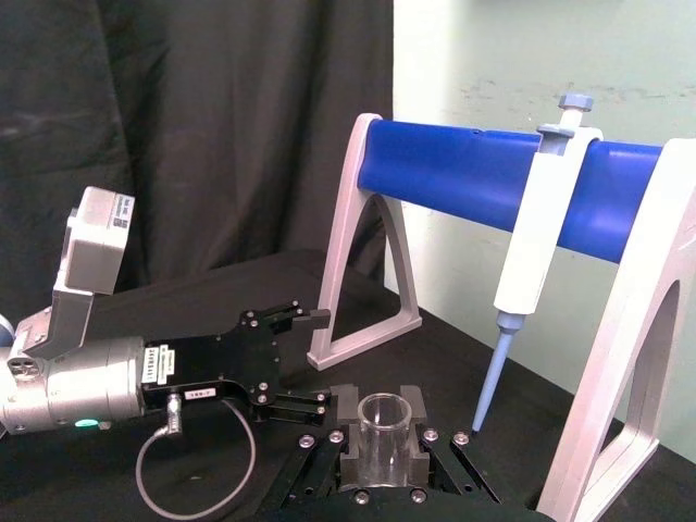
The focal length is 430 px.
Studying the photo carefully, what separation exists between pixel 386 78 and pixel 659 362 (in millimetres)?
656

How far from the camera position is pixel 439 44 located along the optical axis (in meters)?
0.829

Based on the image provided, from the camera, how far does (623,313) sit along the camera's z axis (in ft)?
0.800

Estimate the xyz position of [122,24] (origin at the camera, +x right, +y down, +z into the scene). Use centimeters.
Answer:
(-32.1, -34.0, 60.6)

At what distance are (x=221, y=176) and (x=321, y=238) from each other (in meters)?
0.233

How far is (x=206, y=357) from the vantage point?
318mm

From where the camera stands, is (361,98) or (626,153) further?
(361,98)

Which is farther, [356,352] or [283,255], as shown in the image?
[283,255]

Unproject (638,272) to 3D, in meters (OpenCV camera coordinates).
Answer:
(0.163, 0.006, 0.237)

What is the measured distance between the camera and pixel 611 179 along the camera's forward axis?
0.254 m

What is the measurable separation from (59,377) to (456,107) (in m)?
0.796

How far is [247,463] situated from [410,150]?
315 mm

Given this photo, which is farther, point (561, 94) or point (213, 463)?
point (561, 94)

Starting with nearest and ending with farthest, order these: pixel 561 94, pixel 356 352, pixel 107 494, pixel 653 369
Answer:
1. pixel 653 369
2. pixel 107 494
3. pixel 356 352
4. pixel 561 94

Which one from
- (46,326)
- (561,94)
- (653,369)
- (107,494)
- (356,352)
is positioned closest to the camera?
(46,326)

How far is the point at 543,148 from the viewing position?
255 millimetres

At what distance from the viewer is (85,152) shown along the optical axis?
24.89 inches

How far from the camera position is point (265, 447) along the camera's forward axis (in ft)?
1.286

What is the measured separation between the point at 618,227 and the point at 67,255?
30.0 centimetres

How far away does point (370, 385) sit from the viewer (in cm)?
47.3

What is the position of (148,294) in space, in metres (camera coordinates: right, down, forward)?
(-0.320, 0.052, 0.688)

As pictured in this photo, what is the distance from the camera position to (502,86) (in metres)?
0.747

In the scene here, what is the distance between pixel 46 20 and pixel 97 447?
0.534m
